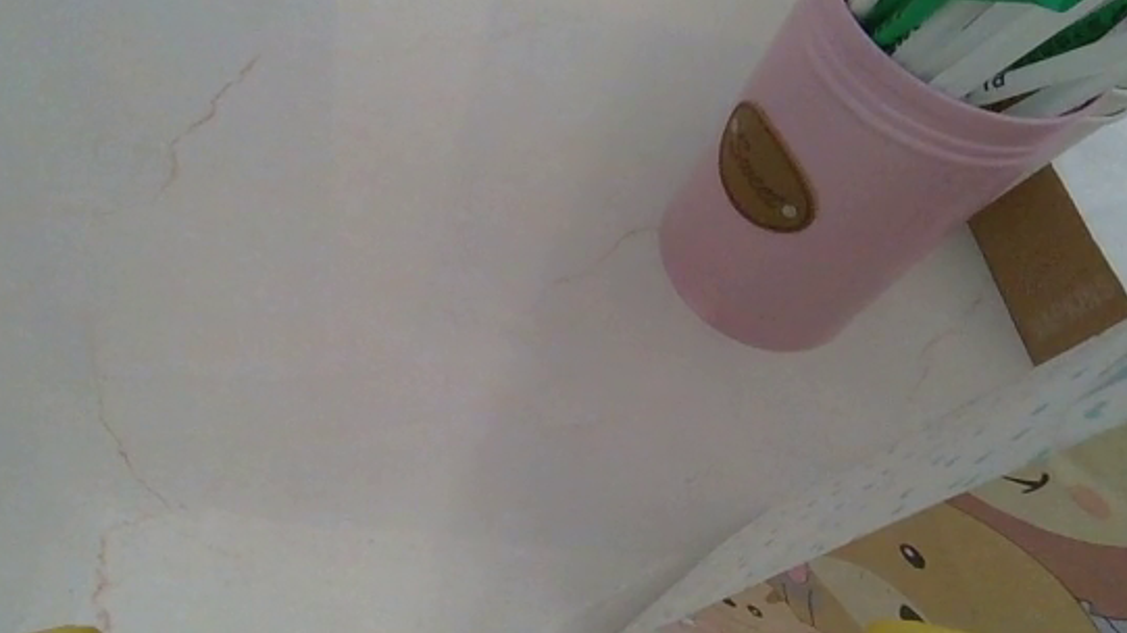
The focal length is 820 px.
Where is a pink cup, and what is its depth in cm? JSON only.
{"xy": [840, 169], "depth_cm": 28.8}
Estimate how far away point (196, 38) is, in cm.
41.3
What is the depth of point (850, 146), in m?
0.279
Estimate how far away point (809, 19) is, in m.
0.278
